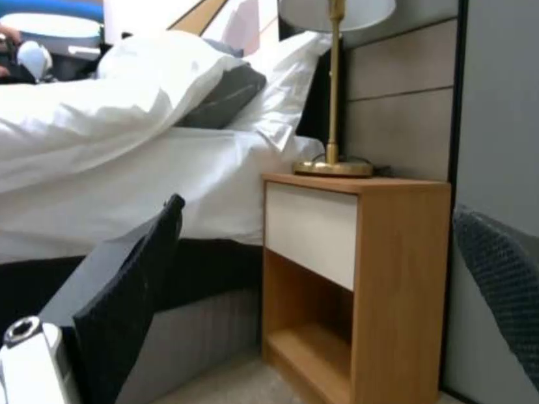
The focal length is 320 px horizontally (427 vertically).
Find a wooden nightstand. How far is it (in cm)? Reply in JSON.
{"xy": [357, 247], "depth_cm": 61.2}
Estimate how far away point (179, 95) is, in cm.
72.6
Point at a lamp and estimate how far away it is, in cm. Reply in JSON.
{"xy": [332, 10], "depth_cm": 83.0}
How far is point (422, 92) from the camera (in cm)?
85.7
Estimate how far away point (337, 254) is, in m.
0.66
